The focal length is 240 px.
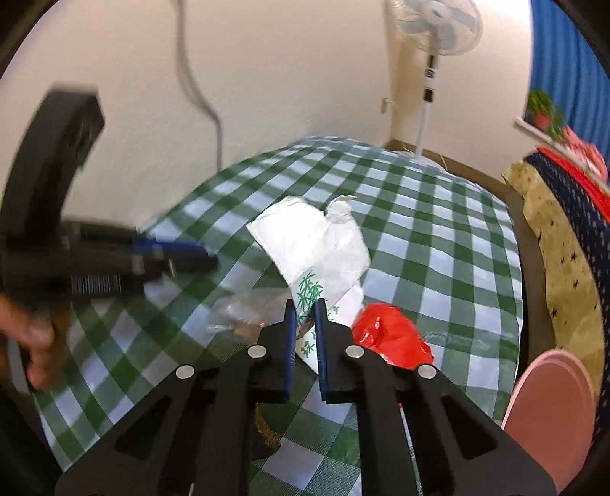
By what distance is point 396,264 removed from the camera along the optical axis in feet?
0.75

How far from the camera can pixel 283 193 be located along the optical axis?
321 millimetres

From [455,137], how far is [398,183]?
114.4 cm

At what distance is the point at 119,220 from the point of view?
0.24 meters

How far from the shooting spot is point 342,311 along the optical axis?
171 millimetres

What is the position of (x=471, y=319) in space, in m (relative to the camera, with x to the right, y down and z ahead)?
(0.156, 0.065, 0.172)

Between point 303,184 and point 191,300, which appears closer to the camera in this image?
point 191,300

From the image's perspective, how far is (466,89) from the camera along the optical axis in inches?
32.02

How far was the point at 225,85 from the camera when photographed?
0.929 feet

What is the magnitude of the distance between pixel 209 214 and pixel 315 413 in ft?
0.81

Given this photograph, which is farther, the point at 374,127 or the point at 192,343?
the point at 374,127

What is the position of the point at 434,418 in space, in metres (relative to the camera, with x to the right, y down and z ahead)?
(0.036, 0.047, 0.045)

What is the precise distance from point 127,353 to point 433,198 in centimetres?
43.5

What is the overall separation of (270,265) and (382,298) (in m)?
0.11

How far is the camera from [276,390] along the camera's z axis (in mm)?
65

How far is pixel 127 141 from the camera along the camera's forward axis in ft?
0.66

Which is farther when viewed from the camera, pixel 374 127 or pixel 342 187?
pixel 374 127

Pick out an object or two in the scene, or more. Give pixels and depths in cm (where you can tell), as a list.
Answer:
- worktop (439, 237): 25.5 cm
- white paper wrapper (317, 248)
